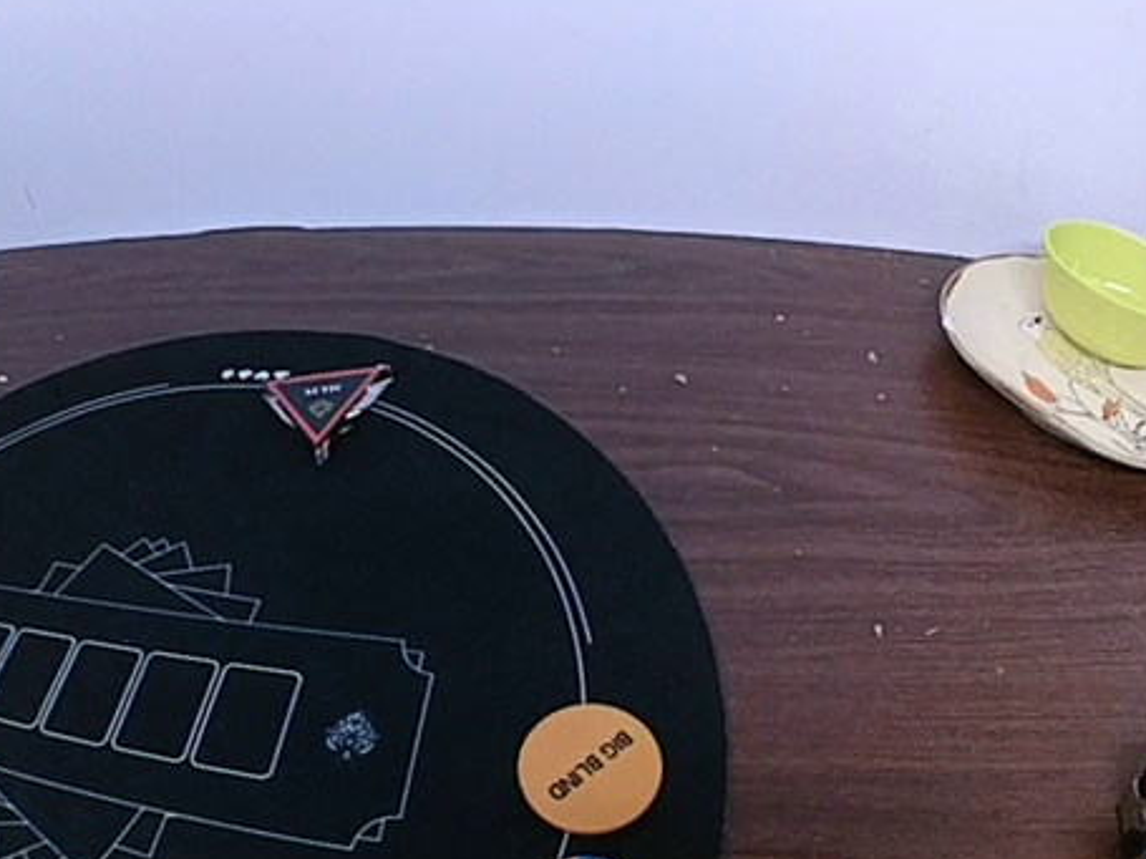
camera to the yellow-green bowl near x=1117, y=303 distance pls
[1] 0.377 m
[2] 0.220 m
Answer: 1
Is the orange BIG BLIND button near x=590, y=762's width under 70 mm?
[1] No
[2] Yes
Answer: 2
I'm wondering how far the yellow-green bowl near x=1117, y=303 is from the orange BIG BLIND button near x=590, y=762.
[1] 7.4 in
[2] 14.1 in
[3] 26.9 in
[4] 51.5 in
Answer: 2
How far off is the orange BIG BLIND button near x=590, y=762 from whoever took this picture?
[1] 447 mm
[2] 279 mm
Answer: 2
